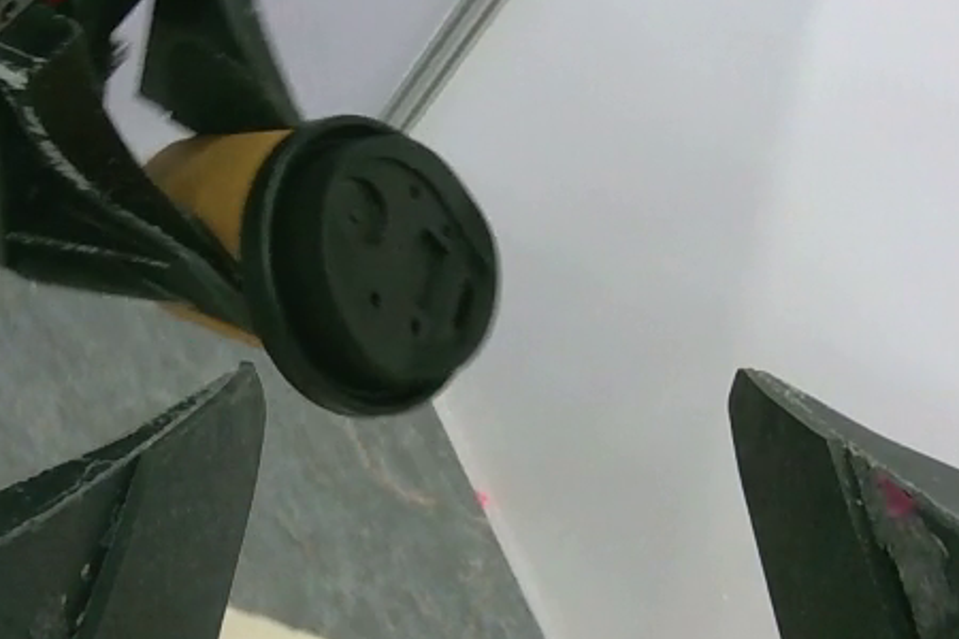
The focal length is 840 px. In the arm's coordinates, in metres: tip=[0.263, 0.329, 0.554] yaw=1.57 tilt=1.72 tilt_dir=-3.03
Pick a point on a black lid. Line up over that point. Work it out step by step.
Black lid: at (367, 243)
Where the gripper would land: below the picture
Gap right in the picture ≈ -0.014 m
Gap up in the picture ≈ 0.076 m
Picture right, in the arm's axes = (cos(yaw), sin(yaw)) = (cos(1.57), sin(1.57)) = (0.001, 1.000)
Picture up, in the arm's axes = (-sin(yaw), cos(yaw)) = (-1.000, 0.001)
Move = gap right × picture right + gap up × picture up = -0.014 × (0.001, 1.000) + 0.076 × (-1.000, 0.001) = (-0.076, -0.014) m
Goal = tip + move = (0.263, 0.329) + (-0.076, -0.014) = (0.187, 0.315) m
Distance to move = √((-0.076)² + (-0.014)²) = 0.077 m
Lined up to begin with (within 0.02 m)? 0.077 ≥ 0.02, so no
